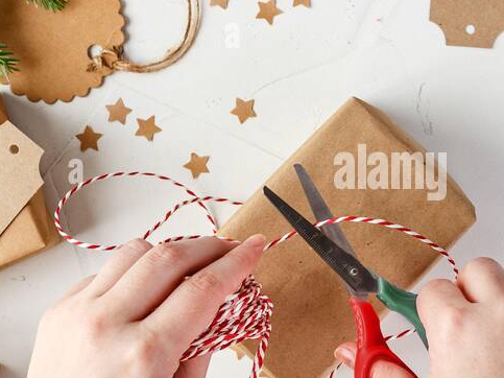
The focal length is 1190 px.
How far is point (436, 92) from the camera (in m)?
0.60
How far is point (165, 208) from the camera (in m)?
0.61
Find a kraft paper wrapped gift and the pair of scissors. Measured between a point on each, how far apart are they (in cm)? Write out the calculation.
Kraft paper wrapped gift: at (373, 244), depth ~ 55.9 cm
Pair of scissors: at (355, 286), depth ~ 52.7 cm
Difference in the image plane ~ 1.9 cm
Depth difference = 55.9 - 52.7 = 3.2 cm
Total distance = sqrt(difference in the image plane**2 + depth difference**2) = sqrt(1.9**2 + 3.2**2) = 3.7 cm
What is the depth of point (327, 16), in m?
0.60
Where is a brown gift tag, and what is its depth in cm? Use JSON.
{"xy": [58, 32], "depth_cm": 60.2}
